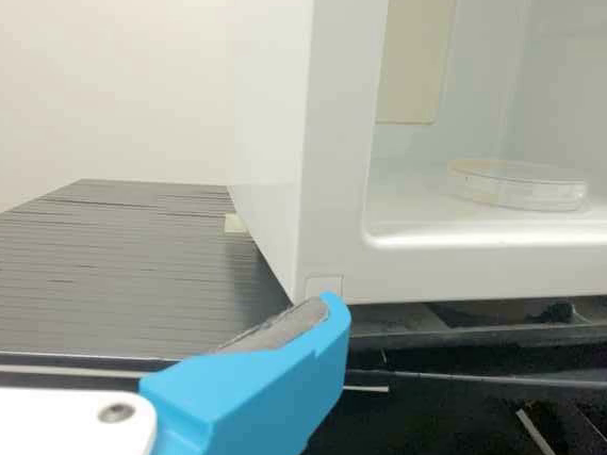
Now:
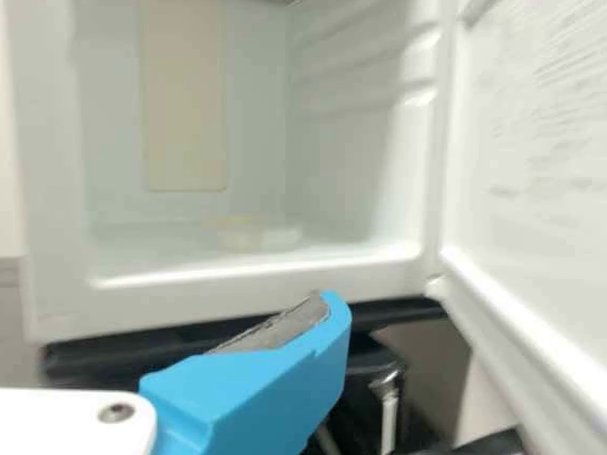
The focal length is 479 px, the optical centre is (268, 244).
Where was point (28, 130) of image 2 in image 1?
[323, 41]
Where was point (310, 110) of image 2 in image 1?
[569, 22]
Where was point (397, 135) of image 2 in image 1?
out of view
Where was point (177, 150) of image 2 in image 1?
[386, 72]
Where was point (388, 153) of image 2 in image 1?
out of view
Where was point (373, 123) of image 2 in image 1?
out of view
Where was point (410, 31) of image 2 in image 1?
out of view
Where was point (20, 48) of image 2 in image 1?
out of view
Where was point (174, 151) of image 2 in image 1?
[382, 73]
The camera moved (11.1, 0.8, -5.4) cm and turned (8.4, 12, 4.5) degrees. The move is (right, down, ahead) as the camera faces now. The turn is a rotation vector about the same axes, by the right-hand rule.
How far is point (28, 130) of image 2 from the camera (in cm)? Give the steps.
In image 1: (323, 41)
Lens distortion: small
With the camera's turn undone = (323, 41) rotated by (-8.4, -12, -4.5) degrees = (209, 120)
Disparity in x = 209 - 28 = 181 px
Pixels from centre = 209 - 268 = -59 px
Depth = (focal length × move right - pixels from centre × move ahead) / disparity = (479 × 11.1 - (-59) × (-5.4)) / 181 = (5316.9 - 318.6) / 181 = 4998.3 / 181 = 27.6 cm
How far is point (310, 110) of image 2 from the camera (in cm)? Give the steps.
In image 1: (569, 22)
Lens distortion: small
With the camera's turn undone = (569, 22) rotated by (-8.4, -12, -4.5) degrees = (420, 103)
Disparity in x = 420 - 310 = 110 px
Pixels from centre = 420 - 268 = 152 px
Depth = (focal length × move right - pixels from centre × move ahead) / disparity = (479 × 11.1 - 152 × (-5.4)) / 110 = (5316.9 - (-820.8)) / 110 = 6137.7 / 110 = 55.8 cm
